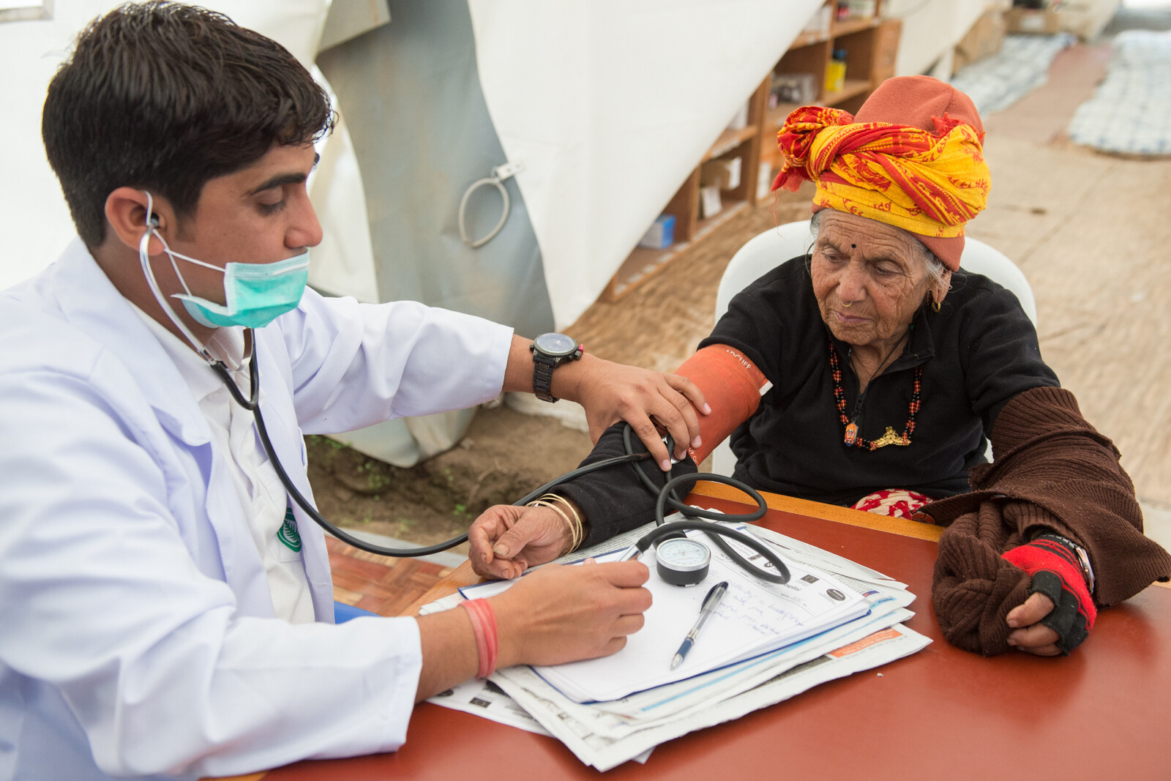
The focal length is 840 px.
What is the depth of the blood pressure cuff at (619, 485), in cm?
121.5
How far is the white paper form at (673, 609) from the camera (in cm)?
88.1
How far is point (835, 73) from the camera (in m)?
5.594
